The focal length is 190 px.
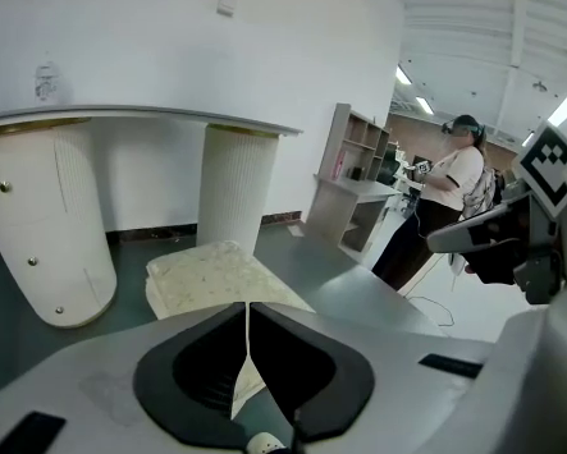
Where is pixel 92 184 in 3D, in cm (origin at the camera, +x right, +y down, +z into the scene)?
(-56.9, -12.0, 40.0)

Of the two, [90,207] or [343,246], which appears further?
[343,246]

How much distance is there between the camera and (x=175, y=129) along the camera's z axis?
76.3 cm

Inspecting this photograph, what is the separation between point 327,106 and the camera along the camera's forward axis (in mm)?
1283

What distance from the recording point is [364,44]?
119.1 centimetres

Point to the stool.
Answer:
(214, 271)

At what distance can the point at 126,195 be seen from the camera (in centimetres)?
75.4

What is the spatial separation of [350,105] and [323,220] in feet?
3.037

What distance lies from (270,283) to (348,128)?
156.6 centimetres

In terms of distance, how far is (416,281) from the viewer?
178.4 centimetres

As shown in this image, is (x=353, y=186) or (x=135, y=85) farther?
(x=353, y=186)

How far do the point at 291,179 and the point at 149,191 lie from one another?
0.972m

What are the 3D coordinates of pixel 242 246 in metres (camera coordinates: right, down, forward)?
(-0.168, 0.082, 0.794)

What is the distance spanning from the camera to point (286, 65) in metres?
0.924

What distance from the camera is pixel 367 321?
3.012ft

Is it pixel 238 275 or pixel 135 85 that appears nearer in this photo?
pixel 238 275

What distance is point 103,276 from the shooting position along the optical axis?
51.4 cm

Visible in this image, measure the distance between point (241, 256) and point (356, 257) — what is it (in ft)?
5.580
